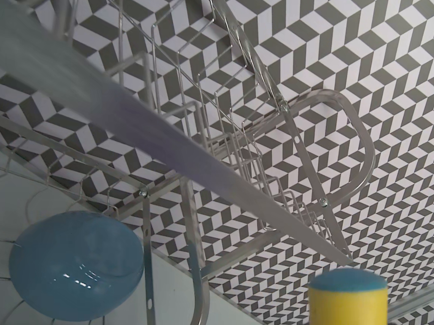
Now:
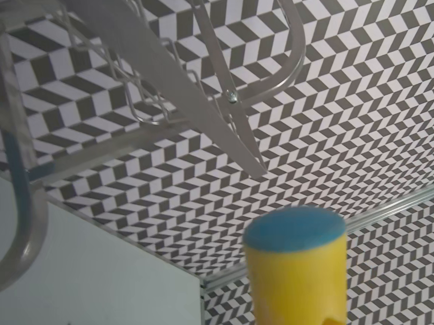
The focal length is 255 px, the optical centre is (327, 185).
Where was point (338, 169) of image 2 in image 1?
[416, 236]
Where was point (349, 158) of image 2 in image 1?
[426, 224]
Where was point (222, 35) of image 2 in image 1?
[312, 149]
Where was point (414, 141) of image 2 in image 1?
out of view
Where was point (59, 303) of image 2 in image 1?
out of view
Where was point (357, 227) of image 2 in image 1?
out of view
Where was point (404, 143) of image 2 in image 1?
out of view
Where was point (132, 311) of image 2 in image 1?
out of view
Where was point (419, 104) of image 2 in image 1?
out of view
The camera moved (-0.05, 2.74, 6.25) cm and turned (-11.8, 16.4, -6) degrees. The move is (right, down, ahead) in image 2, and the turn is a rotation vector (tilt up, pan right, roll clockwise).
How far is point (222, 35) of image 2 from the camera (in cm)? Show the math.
Match in image 1: (312, 149)
Lens distortion: small, but non-square pixels can throw off triangulation
Estimated depth ≈ 32.4 cm
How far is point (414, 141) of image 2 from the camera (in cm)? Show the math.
Match in image 1: out of view, so can't triangulate
Estimated depth ≈ 60.9 cm
